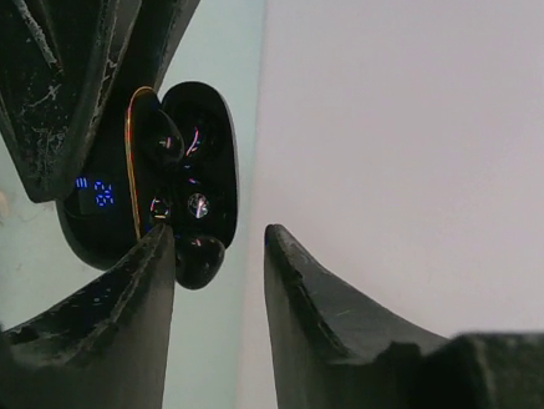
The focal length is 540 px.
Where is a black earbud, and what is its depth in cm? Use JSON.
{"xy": [199, 248], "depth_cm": 15.4}
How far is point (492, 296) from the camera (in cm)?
66.7
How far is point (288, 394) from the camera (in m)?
0.105
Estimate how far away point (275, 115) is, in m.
0.853
